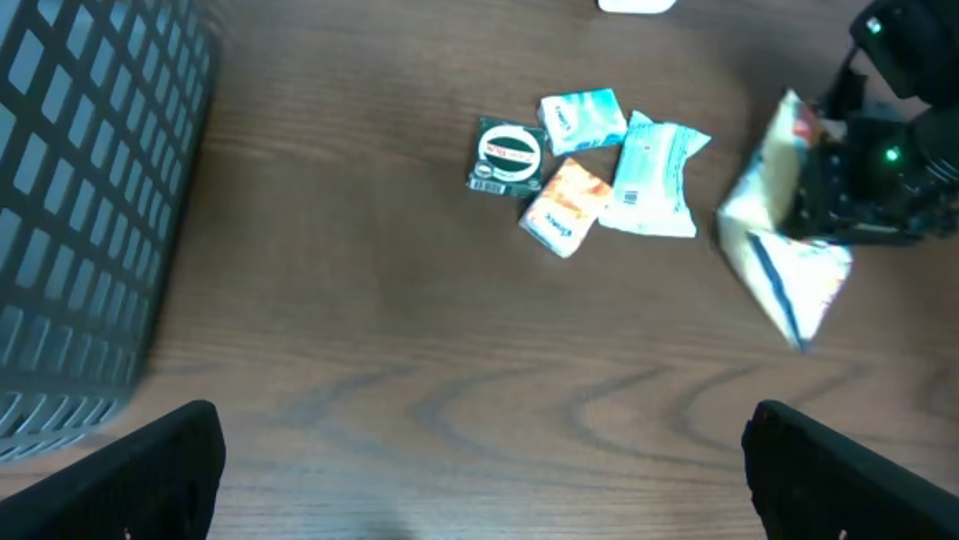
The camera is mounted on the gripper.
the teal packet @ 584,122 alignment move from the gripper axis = 3.7 inches right and 1.8 inches down
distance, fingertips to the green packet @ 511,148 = 15.9 inches
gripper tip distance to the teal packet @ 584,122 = 17.1 inches
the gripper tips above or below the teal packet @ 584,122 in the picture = below
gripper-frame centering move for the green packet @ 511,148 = 1.1 inches right and 2.6 inches down
